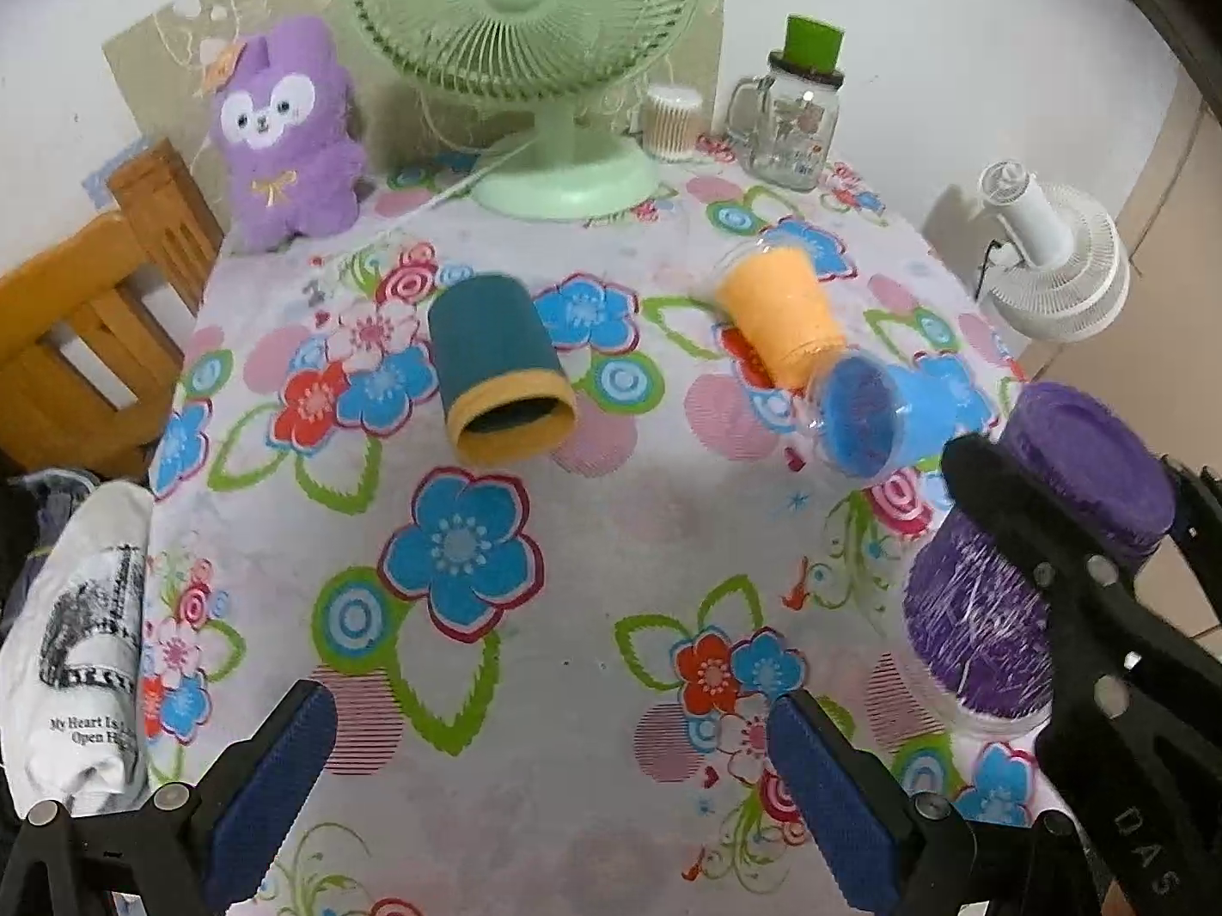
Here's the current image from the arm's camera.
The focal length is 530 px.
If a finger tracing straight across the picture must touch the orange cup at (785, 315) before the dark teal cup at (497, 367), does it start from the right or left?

right

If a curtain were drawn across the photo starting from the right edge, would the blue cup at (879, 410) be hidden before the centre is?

yes

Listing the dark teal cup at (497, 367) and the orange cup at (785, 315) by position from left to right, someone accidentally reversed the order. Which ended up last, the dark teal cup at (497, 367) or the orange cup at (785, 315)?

the dark teal cup

